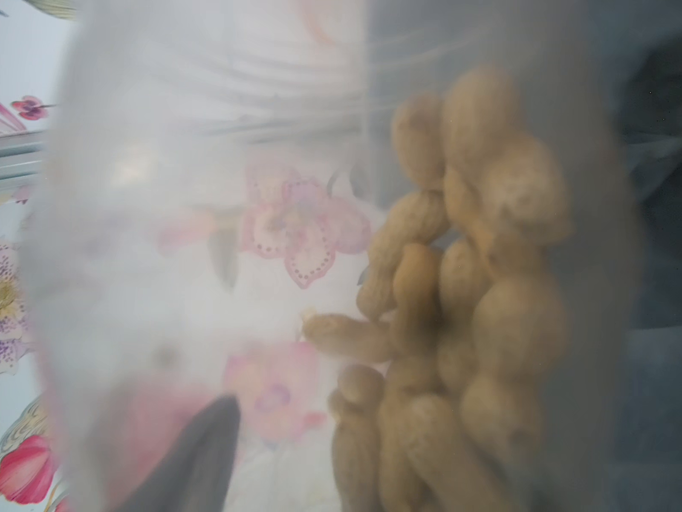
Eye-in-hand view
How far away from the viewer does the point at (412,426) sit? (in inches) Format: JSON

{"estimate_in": 2.1}

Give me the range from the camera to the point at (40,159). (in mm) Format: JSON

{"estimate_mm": 310}

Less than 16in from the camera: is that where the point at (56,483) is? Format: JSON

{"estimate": true}

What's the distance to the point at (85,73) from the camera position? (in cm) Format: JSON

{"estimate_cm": 20.9}

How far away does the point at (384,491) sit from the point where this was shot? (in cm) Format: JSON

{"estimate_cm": 7.3}

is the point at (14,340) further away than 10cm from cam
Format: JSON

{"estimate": true}

